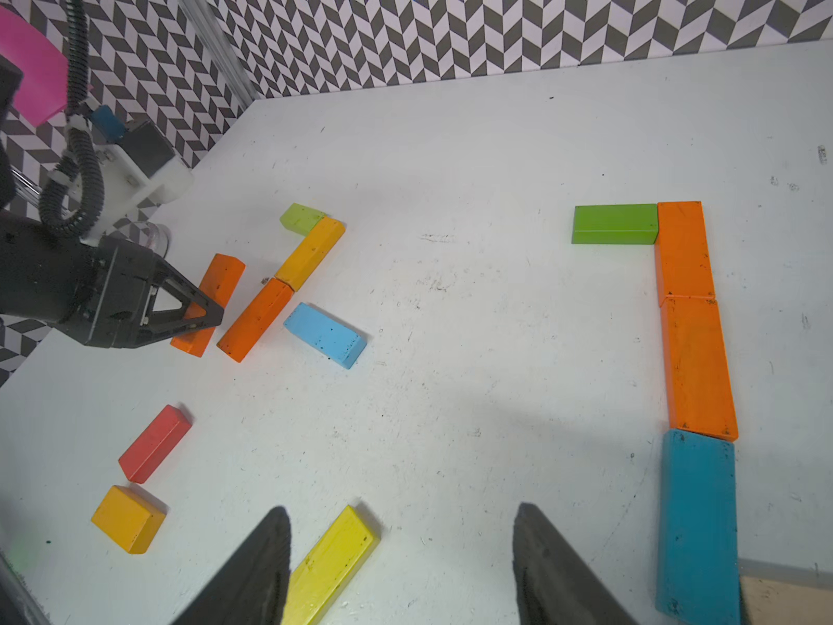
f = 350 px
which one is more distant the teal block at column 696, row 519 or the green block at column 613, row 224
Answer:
green block
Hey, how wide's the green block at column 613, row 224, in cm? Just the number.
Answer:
3.2
